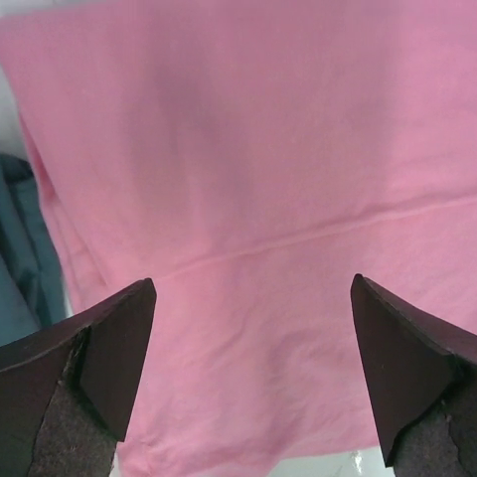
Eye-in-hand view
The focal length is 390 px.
1. Along the approach direction, how far is the pink cloth at (x=243, y=153) past the fingertips? I need it in centimetres. Reply in plain English.
9.6 cm.
2. Determine whether the gripper is lined up with the pink cloth at (x=243, y=153) to a tolerance of 3 cm. True or false?
True.
